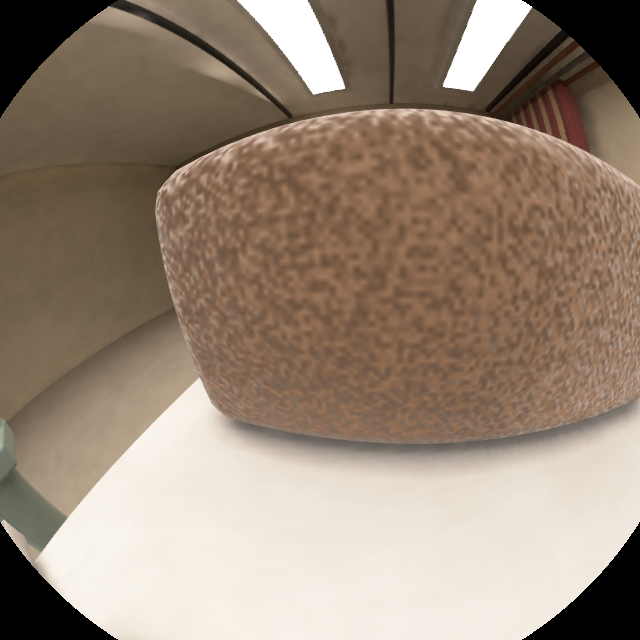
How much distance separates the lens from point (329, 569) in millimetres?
123

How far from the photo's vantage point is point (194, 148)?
345.3 cm

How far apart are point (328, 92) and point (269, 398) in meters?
3.730

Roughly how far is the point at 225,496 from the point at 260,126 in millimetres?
5219

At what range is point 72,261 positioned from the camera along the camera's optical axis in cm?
212.6

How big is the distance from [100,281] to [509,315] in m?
4.996

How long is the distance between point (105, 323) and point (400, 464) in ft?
16.076

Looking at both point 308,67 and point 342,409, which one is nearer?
point 342,409

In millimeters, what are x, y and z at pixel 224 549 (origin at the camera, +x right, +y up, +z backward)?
(-102, -245, -138)

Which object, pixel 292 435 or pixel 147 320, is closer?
pixel 292 435

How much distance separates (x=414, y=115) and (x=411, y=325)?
0.562 feet

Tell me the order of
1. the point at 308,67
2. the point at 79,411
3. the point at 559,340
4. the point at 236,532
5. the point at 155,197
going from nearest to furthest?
the point at 559,340, the point at 236,532, the point at 79,411, the point at 308,67, the point at 155,197

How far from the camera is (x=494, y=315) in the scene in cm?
14.9

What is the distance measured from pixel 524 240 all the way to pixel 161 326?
457.6 centimetres

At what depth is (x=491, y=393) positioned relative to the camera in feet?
0.577

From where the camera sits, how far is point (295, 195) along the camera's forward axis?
0.155 meters

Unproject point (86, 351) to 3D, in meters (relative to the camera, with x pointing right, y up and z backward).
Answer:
(-4.126, -0.557, -2.483)

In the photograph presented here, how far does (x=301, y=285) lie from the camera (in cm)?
18.4

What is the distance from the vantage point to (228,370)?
0.824 ft

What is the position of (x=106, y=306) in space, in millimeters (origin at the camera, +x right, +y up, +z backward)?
(-3991, 252, -2934)

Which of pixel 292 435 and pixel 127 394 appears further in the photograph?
pixel 127 394

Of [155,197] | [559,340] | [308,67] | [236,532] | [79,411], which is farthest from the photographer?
[155,197]

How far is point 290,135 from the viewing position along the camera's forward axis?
0.457 ft
